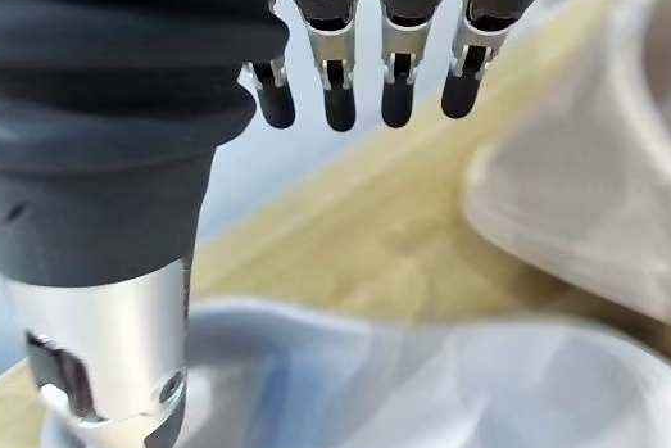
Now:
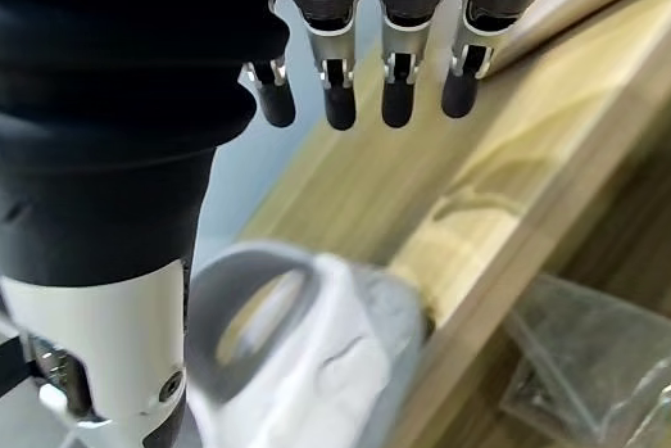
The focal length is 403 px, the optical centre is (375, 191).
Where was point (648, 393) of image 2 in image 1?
out of view
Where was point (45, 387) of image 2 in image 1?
on the gripper
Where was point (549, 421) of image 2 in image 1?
out of view
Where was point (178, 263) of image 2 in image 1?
on the gripper
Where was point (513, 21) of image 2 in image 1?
on the gripper
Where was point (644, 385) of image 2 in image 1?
out of view
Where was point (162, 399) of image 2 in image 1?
on the gripper
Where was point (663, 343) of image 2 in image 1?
out of view
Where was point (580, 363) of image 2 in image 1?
out of view
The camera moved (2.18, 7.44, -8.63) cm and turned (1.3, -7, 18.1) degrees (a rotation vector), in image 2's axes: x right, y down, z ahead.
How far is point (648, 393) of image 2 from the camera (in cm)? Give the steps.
Match in image 1: out of view, so can't triangulate
Depth by eye ~ 25.4 cm
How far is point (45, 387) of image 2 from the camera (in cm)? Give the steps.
Match in image 1: it moves with the camera, so can't triangulate
Depth by eye ~ 8.3 cm
